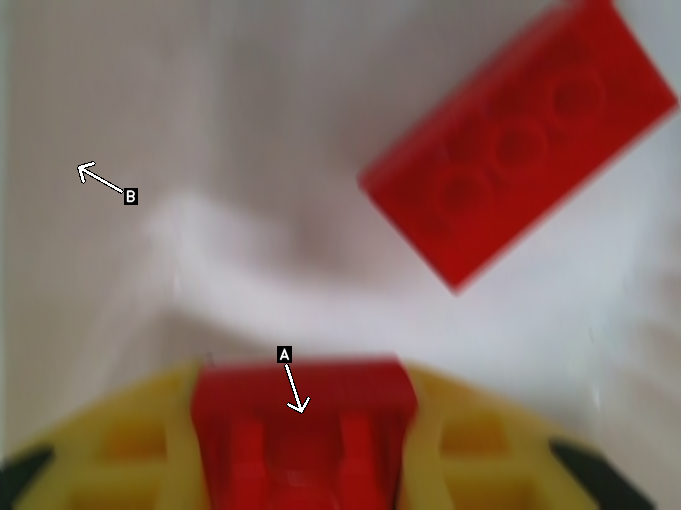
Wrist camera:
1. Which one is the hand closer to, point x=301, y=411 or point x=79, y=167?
point x=301, y=411
